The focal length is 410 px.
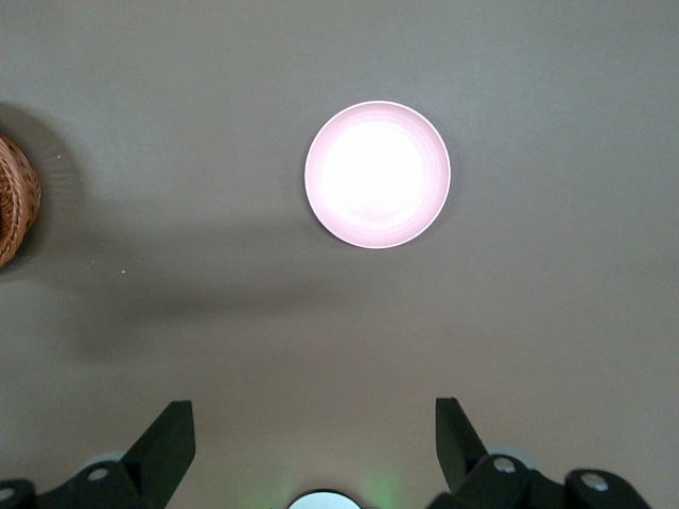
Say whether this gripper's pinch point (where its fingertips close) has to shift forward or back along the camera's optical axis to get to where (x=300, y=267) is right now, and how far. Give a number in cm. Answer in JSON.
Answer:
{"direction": "forward", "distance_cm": 44.1}

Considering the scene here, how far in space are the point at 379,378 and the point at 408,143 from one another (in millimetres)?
353

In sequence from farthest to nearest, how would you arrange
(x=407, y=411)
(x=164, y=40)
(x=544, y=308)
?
(x=407, y=411) > (x=544, y=308) > (x=164, y=40)

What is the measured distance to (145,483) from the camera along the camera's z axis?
11.4 centimetres

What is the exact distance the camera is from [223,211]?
0.59 metres

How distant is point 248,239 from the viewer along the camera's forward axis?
1.964 feet

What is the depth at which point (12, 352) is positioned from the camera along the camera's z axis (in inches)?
25.50

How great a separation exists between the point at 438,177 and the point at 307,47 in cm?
24.6

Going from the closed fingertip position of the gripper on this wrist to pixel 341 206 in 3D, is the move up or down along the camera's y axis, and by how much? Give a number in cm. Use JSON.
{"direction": "up", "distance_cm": 12.9}

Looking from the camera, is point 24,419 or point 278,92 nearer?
point 278,92

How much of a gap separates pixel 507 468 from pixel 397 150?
498 mm

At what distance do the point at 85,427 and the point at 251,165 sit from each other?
516 millimetres

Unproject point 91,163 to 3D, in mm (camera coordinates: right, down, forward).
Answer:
(-358, -132, 582)

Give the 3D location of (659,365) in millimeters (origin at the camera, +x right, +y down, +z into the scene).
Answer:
(485, 167, 622)

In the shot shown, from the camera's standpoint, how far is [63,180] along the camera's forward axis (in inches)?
23.17

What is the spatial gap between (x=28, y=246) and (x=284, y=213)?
0.39 metres

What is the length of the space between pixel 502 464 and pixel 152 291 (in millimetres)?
613

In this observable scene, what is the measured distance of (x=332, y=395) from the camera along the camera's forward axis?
0.65 m

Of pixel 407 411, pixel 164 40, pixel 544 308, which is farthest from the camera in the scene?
pixel 407 411

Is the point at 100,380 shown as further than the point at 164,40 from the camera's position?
Yes

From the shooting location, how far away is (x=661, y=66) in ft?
1.75

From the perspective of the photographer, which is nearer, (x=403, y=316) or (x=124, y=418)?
(x=403, y=316)

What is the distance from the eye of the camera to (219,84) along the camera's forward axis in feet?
1.82

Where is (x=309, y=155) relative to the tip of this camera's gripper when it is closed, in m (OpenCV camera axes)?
(-0.033, -0.195, 0.386)

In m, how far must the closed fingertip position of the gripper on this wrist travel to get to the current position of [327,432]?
0.54

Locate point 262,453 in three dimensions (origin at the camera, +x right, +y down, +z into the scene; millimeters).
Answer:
(-131, 324, 671)

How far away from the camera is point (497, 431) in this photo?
65.2cm
